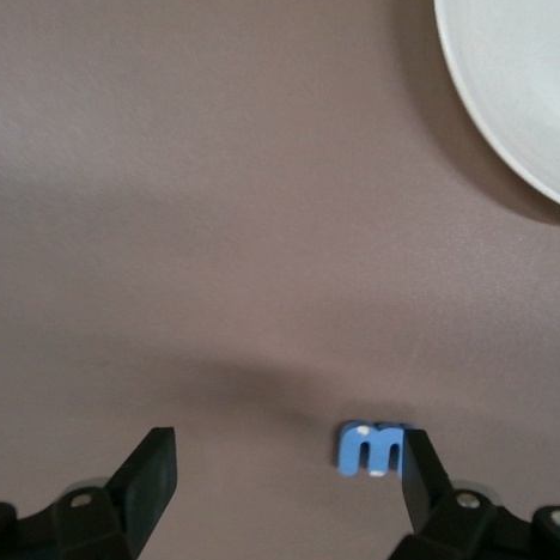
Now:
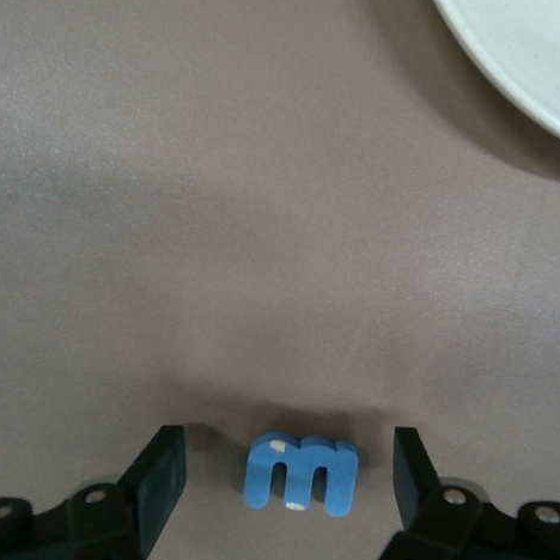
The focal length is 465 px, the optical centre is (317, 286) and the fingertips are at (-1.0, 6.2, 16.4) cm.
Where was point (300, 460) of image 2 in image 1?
[380, 439]
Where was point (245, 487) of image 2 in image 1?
[340, 461]
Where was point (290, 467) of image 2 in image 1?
[372, 444]
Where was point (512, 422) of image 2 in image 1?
[533, 406]
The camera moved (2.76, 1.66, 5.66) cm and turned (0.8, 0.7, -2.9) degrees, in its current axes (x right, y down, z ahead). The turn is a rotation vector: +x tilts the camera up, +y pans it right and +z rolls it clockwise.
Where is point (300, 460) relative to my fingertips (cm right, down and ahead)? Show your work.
Same point in image 1: (380, 439)
Lens distortion: small
Corrected for the turn = (380, 439) rotated by (-0.8, -0.7, 2.9) degrees = (367, 449)
Disparity in x = 367 − 300 = 67 px
Pixels from centre = 367 − 317 = 50 px
Depth = (focal length × move right − pixels from centre × move ahead) / disparity = (465 × 2.76 − 50 × 5.66) / 67 = (1283.4 − 283) / 67 = 1000.4 / 67 = 14.9 cm
Right of the camera = (x − centre x) × depth / focal length = (300 − 317) × 14.9 / 465 = -0.5 cm
Down from the camera = (y − centre y) × depth / focal length = (460 − 286) × 14.9 / 465 = 5.6 cm
From the fingertips = (right, down, depth) − fingertips = (-0.5, 5.6, 14.9) − (-1.0, 6.2, 16.4) = (0.5, -0.6, -1.5) cm
Between the fingers? yes
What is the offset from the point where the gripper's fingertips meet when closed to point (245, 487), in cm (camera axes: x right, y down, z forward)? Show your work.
Same point in image 1: (340, 461)
Lens distortion: small
Corrected for the turn = (340, 461) rotated by (-0.8, -0.7, 2.9) degrees = (325, 469)
Disparity in x = 325 − 245 = 80 px
Pixels from centre = 325 − 317 = 8 px
Depth = (focal length × move right − pixels from centre × move ahead) / disparity = (465 × 2.76 − 8 × 5.66) / 80 = (1283.4 − 45.28) / 80 = 1238.12 / 80 = 15.5 cm
Right of the camera = (x − centre x) × depth / focal length = (245 − 317) × 15.5 / 465 = -2.4 cm
Down from the camera = (y − centre y) × depth / focal length = (487 − 286) × 15.5 / 465 = 6.7 cm
From the fingertips = (right, down, depth) − fingertips = (-2.4, 6.7, 15.5) − (-1.0, 6.2, 16.4) = (-1.4, 0.5, -0.9) cm
Between the fingers? yes
